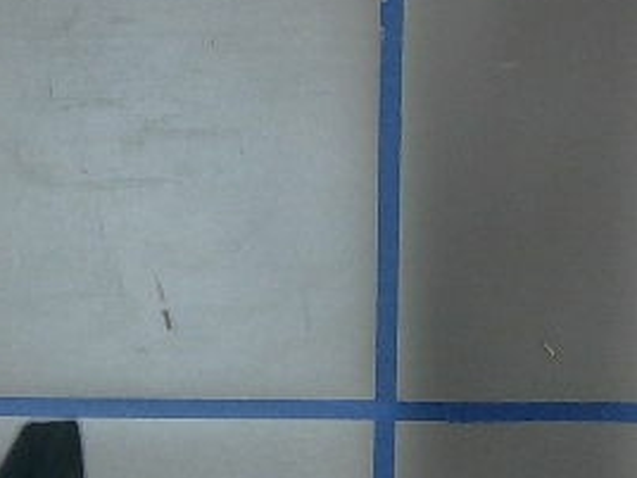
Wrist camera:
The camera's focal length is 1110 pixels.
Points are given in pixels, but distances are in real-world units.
point [509, 372] to point [386, 469] dist: 7.6 cm.
point [167, 372] distance from lens: 52.7 cm.
point [583, 443] z-depth: 52.9 cm.
point [509, 372] distance from viewpoint: 52.0 cm.
lens-to-point [312, 65] distance: 48.2 cm.
est. distance point [295, 136] to point [583, 443]: 19.9 cm.
point [276, 165] depth (from camera): 49.6 cm.
